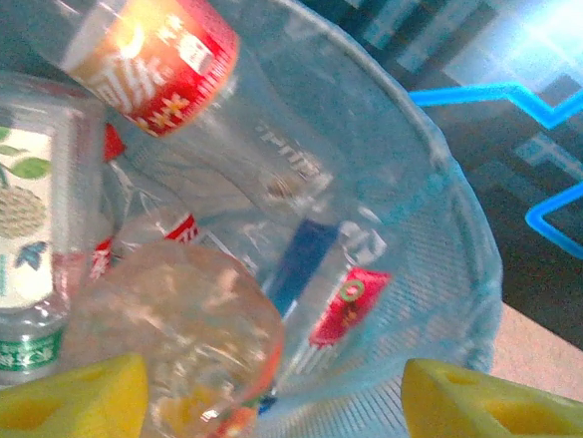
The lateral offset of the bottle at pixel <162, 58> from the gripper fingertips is 4.2 cm left.
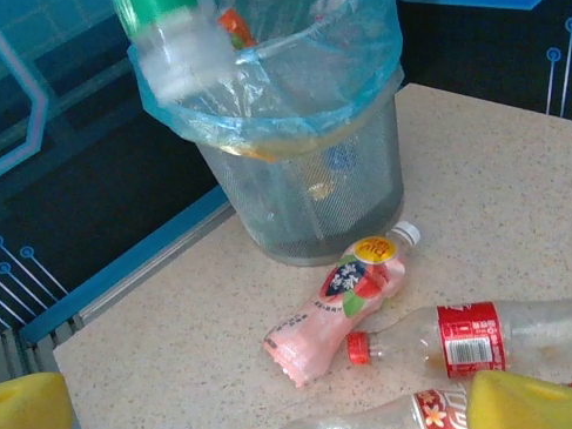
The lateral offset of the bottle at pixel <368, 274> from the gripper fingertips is 10.1 cm right.
